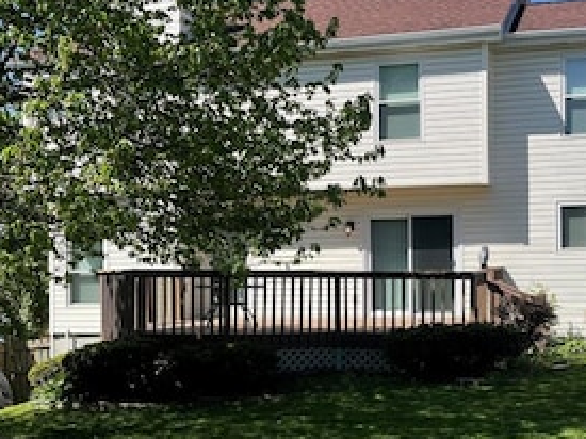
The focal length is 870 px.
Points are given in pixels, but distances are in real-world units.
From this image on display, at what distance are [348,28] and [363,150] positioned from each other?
274 centimetres

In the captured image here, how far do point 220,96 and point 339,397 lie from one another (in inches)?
177

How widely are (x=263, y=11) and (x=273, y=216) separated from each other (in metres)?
2.18

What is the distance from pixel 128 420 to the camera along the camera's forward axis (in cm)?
1067

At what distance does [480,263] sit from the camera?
16.9 m

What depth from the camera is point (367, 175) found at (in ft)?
55.8

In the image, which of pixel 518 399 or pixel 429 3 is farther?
pixel 429 3

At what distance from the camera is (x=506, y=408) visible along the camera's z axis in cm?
1007

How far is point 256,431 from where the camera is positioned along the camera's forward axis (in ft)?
31.5

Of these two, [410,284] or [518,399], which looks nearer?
[518,399]

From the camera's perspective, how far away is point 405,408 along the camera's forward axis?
34.0ft

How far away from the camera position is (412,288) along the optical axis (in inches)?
639

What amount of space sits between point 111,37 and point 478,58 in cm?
1038

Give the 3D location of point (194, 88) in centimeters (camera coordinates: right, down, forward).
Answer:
(-96, -129, 878)

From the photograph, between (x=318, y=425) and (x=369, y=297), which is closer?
(x=318, y=425)

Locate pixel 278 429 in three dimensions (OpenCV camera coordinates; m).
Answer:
(-0.16, 2.34, 9.61)

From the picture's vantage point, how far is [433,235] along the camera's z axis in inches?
685

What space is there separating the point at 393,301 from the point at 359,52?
5.34 metres

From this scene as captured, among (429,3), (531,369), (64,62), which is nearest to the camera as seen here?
(64,62)

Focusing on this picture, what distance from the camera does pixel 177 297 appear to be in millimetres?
13788

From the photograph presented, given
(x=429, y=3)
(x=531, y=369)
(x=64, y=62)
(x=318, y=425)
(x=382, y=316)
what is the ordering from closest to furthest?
(x=64, y=62) < (x=318, y=425) < (x=531, y=369) < (x=382, y=316) < (x=429, y=3)

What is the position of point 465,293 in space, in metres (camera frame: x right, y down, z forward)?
(3.19, 1.36, 15.81)

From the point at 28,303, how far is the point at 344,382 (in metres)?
4.49
